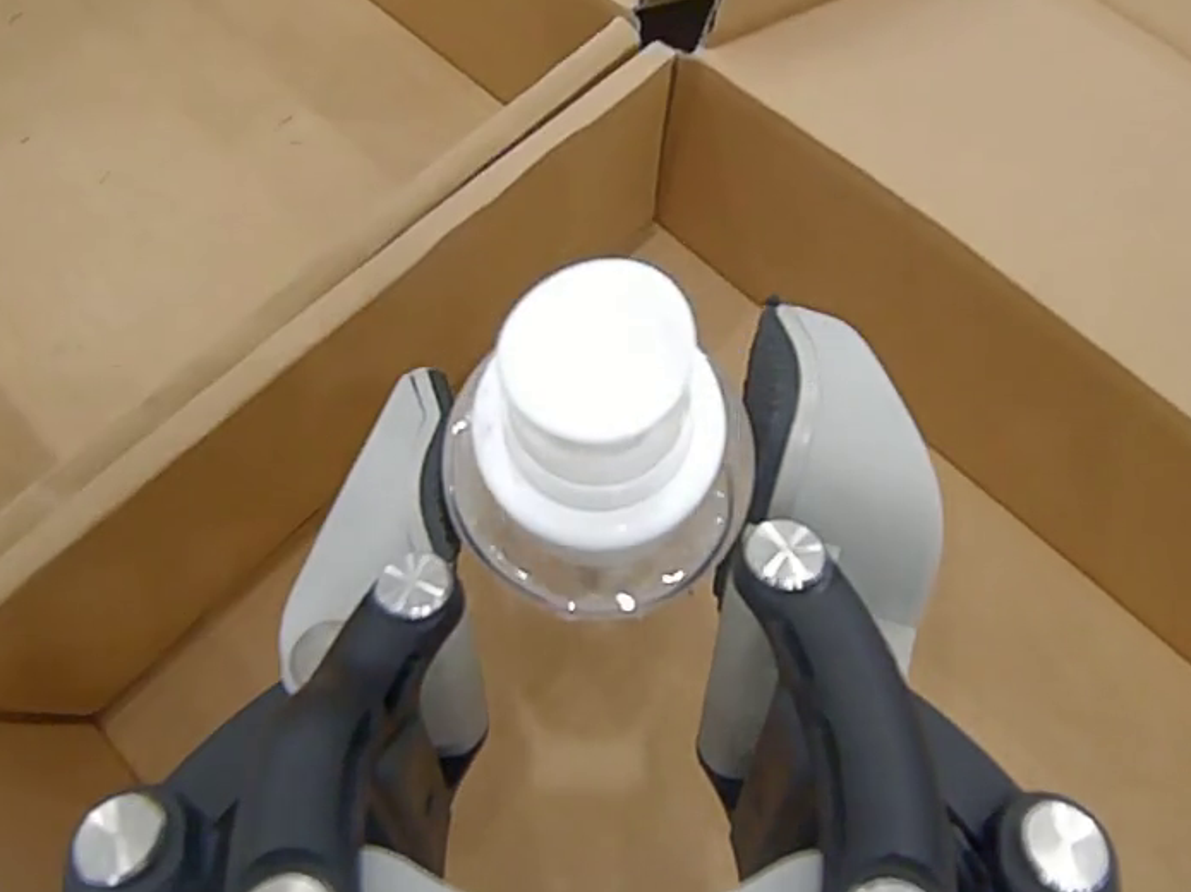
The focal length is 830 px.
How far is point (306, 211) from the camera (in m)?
0.251
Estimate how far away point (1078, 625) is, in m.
0.210
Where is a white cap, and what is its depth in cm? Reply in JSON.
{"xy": [598, 405], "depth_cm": 8.5}
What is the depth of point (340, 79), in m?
0.272
